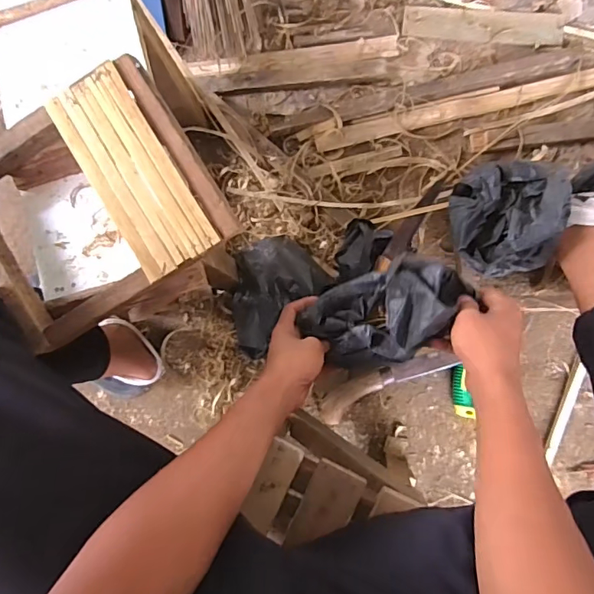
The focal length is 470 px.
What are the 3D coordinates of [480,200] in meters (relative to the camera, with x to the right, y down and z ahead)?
(0.268, -0.142, 0.683)

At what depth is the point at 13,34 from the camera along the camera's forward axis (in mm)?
534

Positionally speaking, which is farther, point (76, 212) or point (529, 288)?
point (529, 288)

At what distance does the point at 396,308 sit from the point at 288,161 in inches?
15.14

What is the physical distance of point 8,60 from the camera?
1.756 feet

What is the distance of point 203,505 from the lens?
37.6cm

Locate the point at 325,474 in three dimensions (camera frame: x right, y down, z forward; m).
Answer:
(0.032, 0.195, 0.514)

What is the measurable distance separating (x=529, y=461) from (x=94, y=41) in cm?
61.6

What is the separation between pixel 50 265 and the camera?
51.7 cm

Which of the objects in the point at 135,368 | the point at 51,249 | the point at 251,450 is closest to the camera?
the point at 251,450

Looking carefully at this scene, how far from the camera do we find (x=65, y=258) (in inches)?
20.25

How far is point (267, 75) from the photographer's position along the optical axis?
0.799 m

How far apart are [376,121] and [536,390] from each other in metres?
0.514

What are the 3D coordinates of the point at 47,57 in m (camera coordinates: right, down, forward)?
(-0.284, -0.272, 0.532)

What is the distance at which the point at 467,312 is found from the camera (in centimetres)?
48.2

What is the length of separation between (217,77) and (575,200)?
60.3cm

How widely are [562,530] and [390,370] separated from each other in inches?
15.40

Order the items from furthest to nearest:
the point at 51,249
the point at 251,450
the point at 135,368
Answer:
1. the point at 135,368
2. the point at 51,249
3. the point at 251,450

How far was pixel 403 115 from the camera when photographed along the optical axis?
2.571 ft

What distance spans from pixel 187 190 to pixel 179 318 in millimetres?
390

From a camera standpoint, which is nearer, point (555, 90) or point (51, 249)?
point (51, 249)

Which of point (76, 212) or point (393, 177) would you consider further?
point (393, 177)

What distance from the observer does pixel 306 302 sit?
0.594 metres
